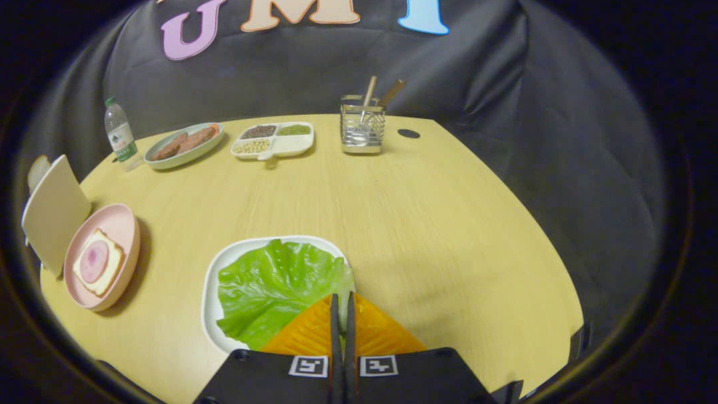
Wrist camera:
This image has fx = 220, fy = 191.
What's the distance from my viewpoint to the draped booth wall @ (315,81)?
58.7cm

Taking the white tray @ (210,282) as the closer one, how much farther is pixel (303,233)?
8.2cm

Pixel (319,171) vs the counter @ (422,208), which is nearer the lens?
The counter @ (422,208)

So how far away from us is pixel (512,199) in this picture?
34.7cm

